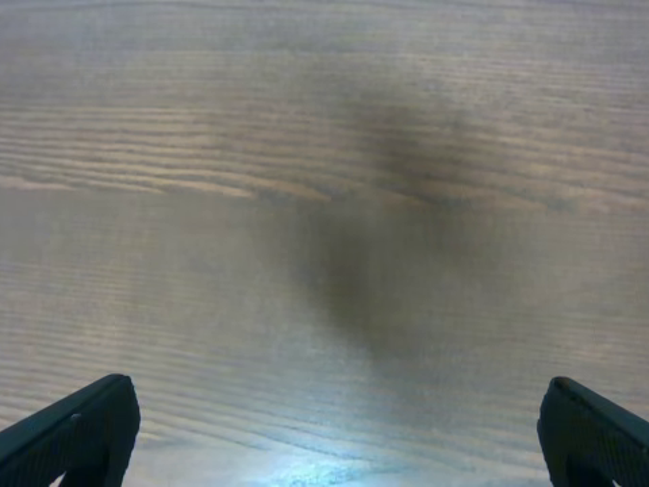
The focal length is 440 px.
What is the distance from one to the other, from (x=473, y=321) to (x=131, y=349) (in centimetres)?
24.4

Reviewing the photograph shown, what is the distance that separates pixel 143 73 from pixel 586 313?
411 mm

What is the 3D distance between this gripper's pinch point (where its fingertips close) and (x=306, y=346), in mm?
216

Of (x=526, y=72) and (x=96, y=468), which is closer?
(x=96, y=468)

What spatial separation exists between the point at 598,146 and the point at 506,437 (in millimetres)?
227

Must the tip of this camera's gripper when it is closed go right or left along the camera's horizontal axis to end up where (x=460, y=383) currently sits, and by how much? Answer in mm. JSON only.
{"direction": "right", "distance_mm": 89}

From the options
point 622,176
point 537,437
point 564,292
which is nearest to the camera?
point 537,437

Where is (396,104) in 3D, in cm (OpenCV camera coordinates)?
(6.0, -11.5, 36.2)

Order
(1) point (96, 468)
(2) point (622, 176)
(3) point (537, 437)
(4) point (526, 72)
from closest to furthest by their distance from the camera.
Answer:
(1) point (96, 468) → (3) point (537, 437) → (2) point (622, 176) → (4) point (526, 72)

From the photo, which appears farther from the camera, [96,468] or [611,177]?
[611,177]

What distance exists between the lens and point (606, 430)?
0.235 feet

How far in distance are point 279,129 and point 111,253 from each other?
16.6cm

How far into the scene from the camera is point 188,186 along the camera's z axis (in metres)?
0.36

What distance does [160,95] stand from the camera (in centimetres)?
39.0

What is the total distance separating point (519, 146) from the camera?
13.30 inches

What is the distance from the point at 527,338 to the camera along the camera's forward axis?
0.29 meters

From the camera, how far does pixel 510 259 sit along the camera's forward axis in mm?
311

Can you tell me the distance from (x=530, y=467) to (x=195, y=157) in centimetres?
33.1

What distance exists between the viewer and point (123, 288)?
0.34 meters

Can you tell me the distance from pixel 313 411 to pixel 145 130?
10.61 inches

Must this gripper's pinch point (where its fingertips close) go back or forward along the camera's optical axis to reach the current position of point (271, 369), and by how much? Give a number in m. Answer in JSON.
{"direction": "forward", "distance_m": 0.209}

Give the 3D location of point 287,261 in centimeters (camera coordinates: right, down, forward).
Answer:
(-2.8, 1.4, 32.8)

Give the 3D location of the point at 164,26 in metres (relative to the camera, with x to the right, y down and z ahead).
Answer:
(-0.151, -0.205, 0.416)

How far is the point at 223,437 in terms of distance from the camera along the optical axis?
0.29 m

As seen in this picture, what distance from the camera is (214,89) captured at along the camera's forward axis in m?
0.39

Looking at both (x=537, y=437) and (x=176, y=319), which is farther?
(x=176, y=319)

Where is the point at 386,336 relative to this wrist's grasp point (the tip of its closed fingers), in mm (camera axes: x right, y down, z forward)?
(41, 30, 208)
